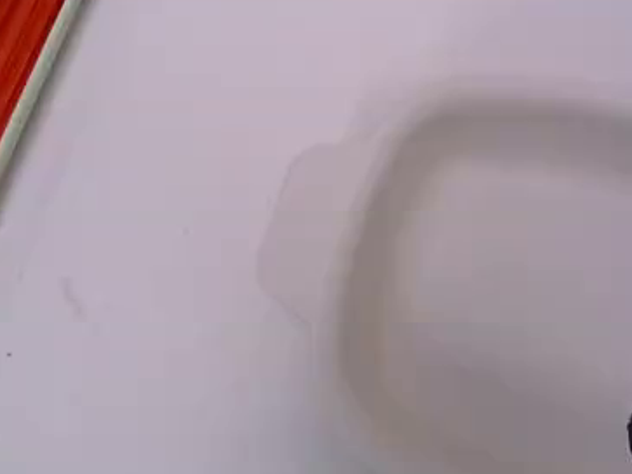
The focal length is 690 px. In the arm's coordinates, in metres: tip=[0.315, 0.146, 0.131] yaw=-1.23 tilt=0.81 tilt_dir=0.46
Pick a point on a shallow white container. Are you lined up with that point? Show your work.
Shallow white container: at (585, 260)
Going straight down, the gripper lands at: (365, 411)
Offset right in the picture ≈ 0.083 m
Offset up in the picture ≈ 0.052 m
Picture right, in the arm's axes = (cos(yaw), sin(yaw)) = (cos(-1.23), sin(-1.23)) = (0.334, -0.942)
Picture up, in the arm's axes = (-sin(yaw), cos(yaw)) = (0.942, 0.334)
Move = offset right × picture right + offset up × picture up = 0.083 × (0.334, -0.942) + 0.052 × (0.942, 0.334) = (0.077, -0.061) m
New position = tip + move = (0.315, 0.146) + (0.077, -0.061) = (0.392, 0.085) m
Distance to move = √(0.077² + (-0.061)²) = 0.098 m
Lined up (within 0.02 m)? 0.098 ≥ 0.02, so no
